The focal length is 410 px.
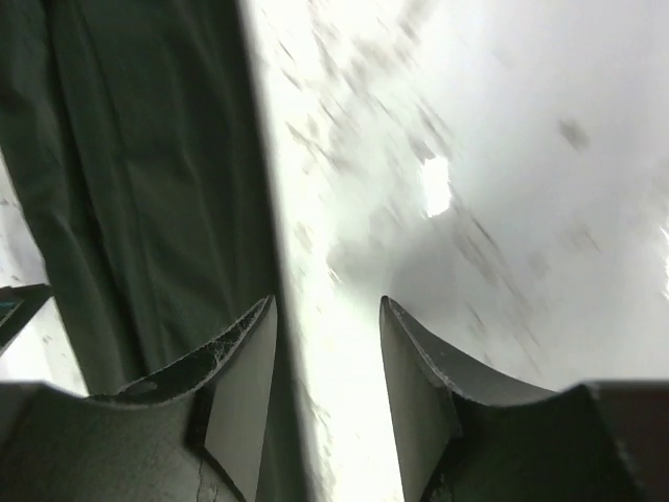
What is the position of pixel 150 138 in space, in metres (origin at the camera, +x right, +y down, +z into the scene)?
(-0.088, -0.055, 0.196)

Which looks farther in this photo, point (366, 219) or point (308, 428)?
point (308, 428)

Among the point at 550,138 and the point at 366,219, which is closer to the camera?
the point at 550,138

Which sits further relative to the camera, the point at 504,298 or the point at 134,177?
the point at 134,177

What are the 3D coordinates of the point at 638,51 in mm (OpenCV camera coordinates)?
(71, -47, 94)

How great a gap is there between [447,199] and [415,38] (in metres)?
0.05

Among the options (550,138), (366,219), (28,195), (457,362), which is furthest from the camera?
(28,195)

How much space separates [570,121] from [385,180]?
0.06m

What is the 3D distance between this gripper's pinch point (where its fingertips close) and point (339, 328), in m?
0.02

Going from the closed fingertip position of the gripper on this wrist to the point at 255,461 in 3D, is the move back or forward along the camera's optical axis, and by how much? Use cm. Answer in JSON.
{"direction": "back", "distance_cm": 3.8}

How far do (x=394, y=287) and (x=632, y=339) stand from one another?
0.07 meters

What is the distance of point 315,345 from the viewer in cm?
18.0

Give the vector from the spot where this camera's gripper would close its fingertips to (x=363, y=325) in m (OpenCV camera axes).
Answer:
(0.014, 0.008, 0.013)

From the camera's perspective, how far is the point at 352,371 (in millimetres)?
172

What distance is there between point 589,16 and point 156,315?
237 millimetres

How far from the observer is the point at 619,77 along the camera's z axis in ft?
0.32

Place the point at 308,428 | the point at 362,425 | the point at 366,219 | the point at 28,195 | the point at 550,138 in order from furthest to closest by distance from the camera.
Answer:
1. the point at 28,195
2. the point at 308,428
3. the point at 362,425
4. the point at 366,219
5. the point at 550,138

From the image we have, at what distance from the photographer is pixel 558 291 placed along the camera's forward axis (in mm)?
118

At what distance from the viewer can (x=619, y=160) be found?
10.1 centimetres

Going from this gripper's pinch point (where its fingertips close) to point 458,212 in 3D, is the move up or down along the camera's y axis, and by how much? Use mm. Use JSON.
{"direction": "up", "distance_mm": 33}

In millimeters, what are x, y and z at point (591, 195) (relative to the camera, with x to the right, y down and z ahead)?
(68, -15, 107)

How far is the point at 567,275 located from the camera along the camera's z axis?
116 mm

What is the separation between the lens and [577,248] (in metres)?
0.11

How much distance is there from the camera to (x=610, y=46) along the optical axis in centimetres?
9.6

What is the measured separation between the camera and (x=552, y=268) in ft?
0.38

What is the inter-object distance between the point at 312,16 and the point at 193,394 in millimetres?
126
